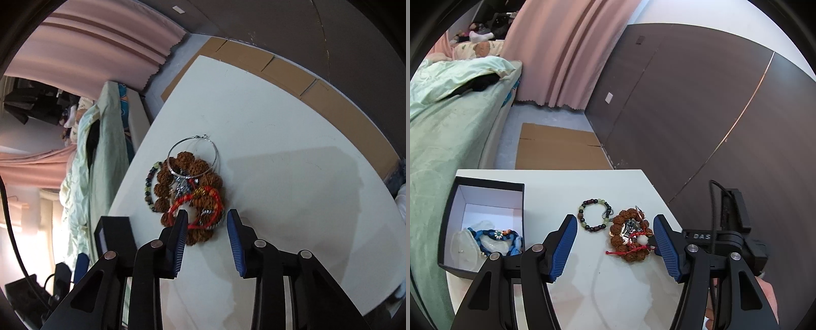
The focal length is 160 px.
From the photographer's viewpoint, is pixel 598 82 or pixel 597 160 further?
pixel 598 82

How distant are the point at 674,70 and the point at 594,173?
795 mm

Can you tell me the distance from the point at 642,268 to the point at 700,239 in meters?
0.12

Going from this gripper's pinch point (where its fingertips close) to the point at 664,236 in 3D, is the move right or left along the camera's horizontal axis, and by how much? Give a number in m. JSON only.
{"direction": "right", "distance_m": 0.031}

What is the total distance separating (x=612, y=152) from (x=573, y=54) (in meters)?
1.00

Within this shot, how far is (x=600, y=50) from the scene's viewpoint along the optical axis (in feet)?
3.66

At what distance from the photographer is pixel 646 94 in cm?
88.8

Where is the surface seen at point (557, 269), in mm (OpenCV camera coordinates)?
(-30, 49, 69)

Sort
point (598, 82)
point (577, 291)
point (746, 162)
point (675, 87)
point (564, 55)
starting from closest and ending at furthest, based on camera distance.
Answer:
point (577, 291), point (746, 162), point (675, 87), point (564, 55), point (598, 82)

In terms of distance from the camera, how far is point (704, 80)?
55.5 cm

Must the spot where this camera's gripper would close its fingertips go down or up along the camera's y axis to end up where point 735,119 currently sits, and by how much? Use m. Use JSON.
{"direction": "up", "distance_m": 0.266}

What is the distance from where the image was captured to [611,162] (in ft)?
3.90

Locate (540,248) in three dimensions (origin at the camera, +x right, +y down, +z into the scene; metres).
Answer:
(-0.040, 0.039, 0.072)

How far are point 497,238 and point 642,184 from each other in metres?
0.33

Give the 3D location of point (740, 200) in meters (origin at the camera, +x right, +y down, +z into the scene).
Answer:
(0.181, 0.035, 0.169)

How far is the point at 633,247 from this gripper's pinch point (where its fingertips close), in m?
0.12

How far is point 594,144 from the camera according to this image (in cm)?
127.9

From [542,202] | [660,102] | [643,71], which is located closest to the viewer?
[542,202]

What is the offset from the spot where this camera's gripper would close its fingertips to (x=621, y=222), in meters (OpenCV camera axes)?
(0.011, 0.039, 0.114)

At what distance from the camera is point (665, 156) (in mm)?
775

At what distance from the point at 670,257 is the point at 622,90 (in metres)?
1.25

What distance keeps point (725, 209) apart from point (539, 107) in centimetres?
171.4

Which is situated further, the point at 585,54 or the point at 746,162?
the point at 585,54

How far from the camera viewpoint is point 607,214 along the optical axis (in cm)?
27.0

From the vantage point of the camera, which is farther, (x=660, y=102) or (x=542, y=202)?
(x=660, y=102)

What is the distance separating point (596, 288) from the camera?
0.558 ft

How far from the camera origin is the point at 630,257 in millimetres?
216
